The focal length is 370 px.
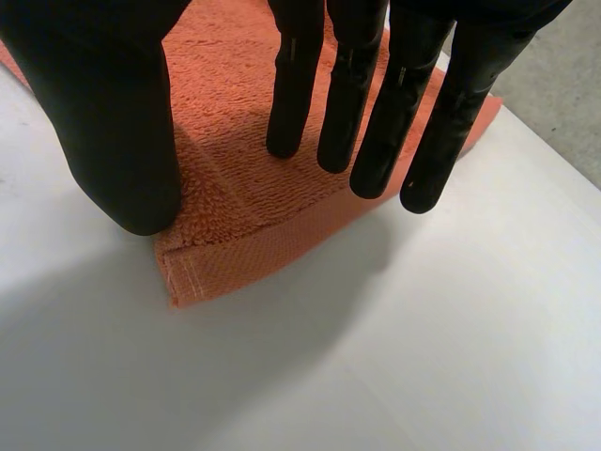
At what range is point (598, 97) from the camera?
0.47 metres

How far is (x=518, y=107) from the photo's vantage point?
526 mm

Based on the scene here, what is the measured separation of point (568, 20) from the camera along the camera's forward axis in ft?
1.53

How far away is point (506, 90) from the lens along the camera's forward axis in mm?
529

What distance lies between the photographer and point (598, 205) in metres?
0.44

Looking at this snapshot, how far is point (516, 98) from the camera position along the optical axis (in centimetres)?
52.5

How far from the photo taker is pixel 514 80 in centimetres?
51.9

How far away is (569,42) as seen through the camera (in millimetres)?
471
